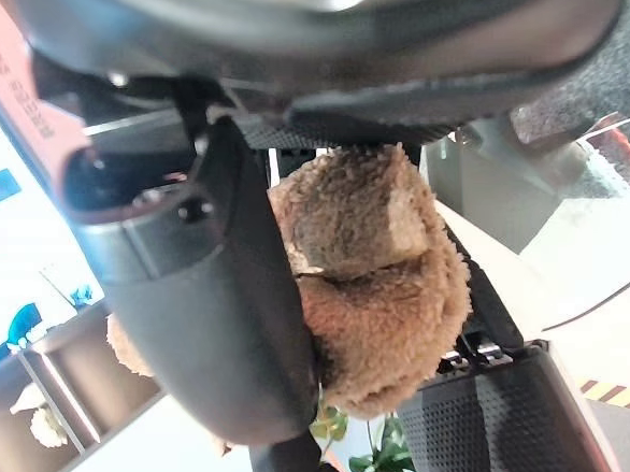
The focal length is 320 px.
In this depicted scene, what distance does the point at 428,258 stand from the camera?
0.083 meters

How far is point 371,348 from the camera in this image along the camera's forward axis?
0.080m

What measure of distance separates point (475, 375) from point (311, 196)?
123mm

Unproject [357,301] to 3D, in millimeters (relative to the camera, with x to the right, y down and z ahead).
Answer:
(11, 17, 82)

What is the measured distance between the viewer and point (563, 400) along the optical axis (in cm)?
13.7

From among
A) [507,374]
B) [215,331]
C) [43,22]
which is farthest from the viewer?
[507,374]

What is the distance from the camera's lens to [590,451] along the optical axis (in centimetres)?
13.1

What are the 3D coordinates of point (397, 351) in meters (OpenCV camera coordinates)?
(0.020, 0.029, 0.080)

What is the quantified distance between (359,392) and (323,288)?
1.09 inches

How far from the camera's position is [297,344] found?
0.255ft

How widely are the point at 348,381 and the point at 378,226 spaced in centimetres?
4.0

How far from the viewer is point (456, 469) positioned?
15.0cm

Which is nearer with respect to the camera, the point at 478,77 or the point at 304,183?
the point at 478,77

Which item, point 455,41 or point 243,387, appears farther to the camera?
point 243,387

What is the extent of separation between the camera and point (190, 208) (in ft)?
0.171

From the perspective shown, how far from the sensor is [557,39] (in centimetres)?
4.5

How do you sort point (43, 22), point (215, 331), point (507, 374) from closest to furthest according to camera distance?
point (43, 22), point (215, 331), point (507, 374)

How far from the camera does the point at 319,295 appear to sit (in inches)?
3.26

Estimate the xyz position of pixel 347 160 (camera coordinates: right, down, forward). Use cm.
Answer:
(0.8, -1.8, 7.9)

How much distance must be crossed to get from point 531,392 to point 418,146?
12.6cm

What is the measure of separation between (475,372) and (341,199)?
118 mm

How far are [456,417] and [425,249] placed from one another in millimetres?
114

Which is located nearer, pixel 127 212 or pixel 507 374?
pixel 127 212
